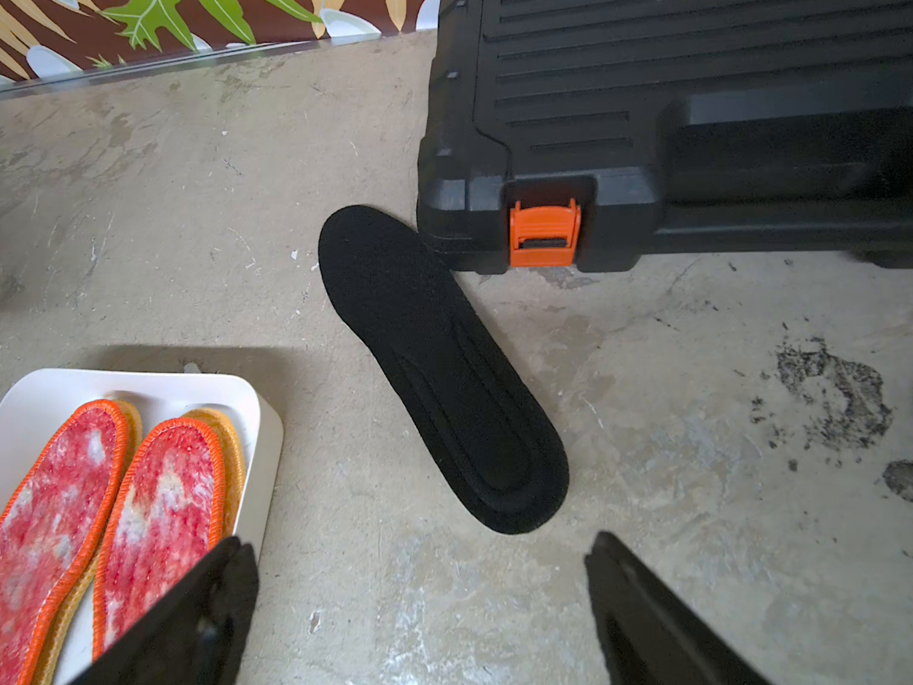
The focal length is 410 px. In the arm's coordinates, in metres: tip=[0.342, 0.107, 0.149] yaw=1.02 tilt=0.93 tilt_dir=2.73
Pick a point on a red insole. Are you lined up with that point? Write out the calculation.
Red insole: at (165, 527)
Spot straight below the gripper: (464, 548)
Offset right in the picture ≈ -0.167 m
Offset up in the picture ≈ 0.008 m
Picture right, in the arm's axes = (cos(yaw), sin(yaw)) = (cos(1.02), sin(1.02)) = (0.523, 0.852)
Picture up, in the arm's axes = (-sin(yaw), cos(yaw)) = (-0.852, 0.523)
Move = offset right × picture right + offset up × picture up = -0.167 × (0.523, 0.852) + 0.008 × (-0.852, 0.523) = (-0.094, -0.138) m
New position = tip + move = (0.342, 0.107) + (-0.094, -0.138) = (0.248, -0.031) m
Length of the move = √((-0.094)² + (-0.138)²) = 0.167 m
Lined up (within 0.02 m)? 0.167 ≥ 0.02, so no
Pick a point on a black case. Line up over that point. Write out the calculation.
Black case: at (776, 116)
Spot straight below the gripper: (464, 548)
Offset right in the picture ≈ 0.167 m
Offset up in the picture ≈ 0.178 m
Picture right, in the arm's axes = (cos(yaw), sin(yaw)) = (cos(1.02), sin(1.02)) = (0.523, 0.852)
Picture up, in the arm's axes = (-sin(yaw), cos(yaw)) = (-0.852, 0.523)
Move = offset right × picture right + offset up × picture up = 0.167 × (0.523, 0.852) + 0.178 × (-0.852, 0.523) = (-0.064, 0.235) m
New position = tip + move = (0.342, 0.107) + (-0.064, 0.235) = (0.278, 0.342) m
Length of the move = √((-0.064)² + 0.235²) = 0.244 m
Lined up already (within 0.02 m)? 0.244 ≥ 0.02, so no
